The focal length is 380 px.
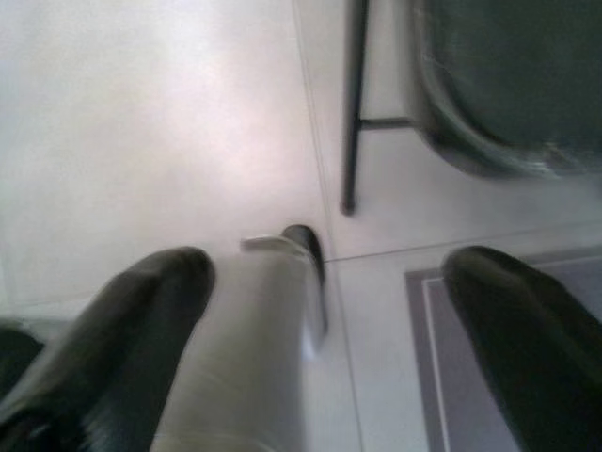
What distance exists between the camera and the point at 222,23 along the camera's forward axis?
590 millimetres

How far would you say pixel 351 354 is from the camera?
613 millimetres

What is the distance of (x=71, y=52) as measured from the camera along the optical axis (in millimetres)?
622

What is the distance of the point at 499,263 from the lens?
0.289 ft

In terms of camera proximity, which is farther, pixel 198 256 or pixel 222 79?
pixel 222 79

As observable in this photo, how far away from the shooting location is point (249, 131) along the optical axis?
1.962ft

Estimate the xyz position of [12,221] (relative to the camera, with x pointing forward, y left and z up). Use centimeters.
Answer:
(66.8, 50.8, -0.2)

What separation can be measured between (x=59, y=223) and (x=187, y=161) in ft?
0.85

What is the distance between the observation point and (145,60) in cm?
60.5

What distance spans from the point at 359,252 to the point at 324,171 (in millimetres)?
139

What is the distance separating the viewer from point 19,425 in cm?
6.3

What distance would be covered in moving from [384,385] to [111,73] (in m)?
0.67

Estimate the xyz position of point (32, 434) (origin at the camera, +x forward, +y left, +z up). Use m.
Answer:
(0.063, 0.044, -0.035)

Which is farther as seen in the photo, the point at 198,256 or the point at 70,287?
the point at 70,287

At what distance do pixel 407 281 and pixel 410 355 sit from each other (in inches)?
4.72

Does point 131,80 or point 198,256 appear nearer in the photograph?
point 198,256

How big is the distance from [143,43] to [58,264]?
0.40 m

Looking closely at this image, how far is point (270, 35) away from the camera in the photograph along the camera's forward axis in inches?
23.00

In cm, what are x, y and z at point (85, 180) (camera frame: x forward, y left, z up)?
(64.0, 36.5, 6.8)

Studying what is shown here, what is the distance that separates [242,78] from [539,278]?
0.58m

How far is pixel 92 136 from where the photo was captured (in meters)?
0.63
